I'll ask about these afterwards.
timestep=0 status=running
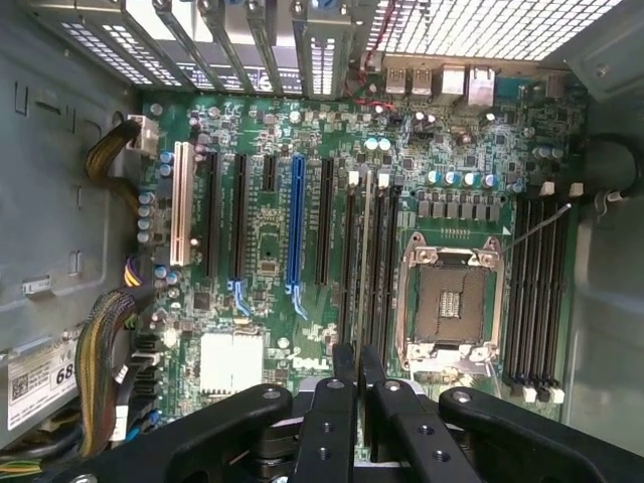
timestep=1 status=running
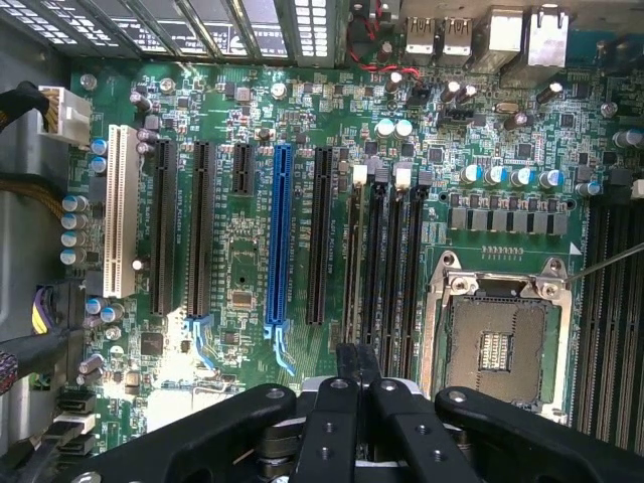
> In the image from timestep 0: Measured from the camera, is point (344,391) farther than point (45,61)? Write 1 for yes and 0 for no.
0
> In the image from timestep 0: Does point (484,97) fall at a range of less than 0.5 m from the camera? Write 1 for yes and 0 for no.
1
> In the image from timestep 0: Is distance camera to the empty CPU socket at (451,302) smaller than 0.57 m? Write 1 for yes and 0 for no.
1
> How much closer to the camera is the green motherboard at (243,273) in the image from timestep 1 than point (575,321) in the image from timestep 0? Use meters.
0.082 m
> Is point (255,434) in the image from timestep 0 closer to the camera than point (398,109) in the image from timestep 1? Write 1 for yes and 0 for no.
1
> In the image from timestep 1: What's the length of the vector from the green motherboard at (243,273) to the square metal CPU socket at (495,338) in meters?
roughly 0.136 m
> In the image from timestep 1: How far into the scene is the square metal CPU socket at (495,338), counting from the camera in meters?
roughly 0.205 m
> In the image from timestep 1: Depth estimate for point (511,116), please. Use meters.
roughly 0.199 m
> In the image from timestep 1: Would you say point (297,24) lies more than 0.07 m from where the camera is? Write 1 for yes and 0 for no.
1
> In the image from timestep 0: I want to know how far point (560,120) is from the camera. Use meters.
roughly 0.285 m
